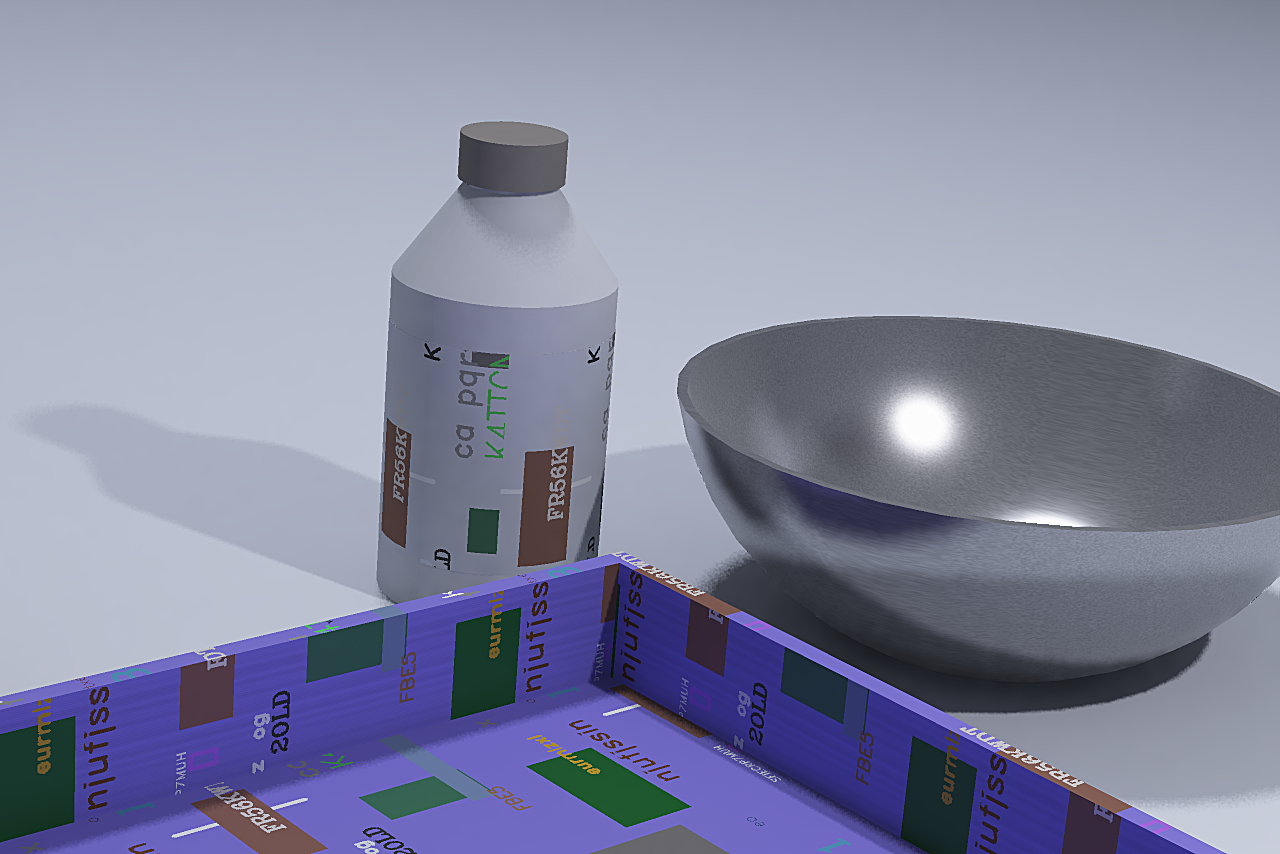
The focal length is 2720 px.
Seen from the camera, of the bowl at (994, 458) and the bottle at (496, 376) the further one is the bowl.
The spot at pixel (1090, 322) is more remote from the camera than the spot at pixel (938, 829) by forty-seven centimetres.
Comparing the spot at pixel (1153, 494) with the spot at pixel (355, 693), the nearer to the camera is the spot at pixel (355, 693).
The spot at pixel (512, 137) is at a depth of seventy-five centimetres.
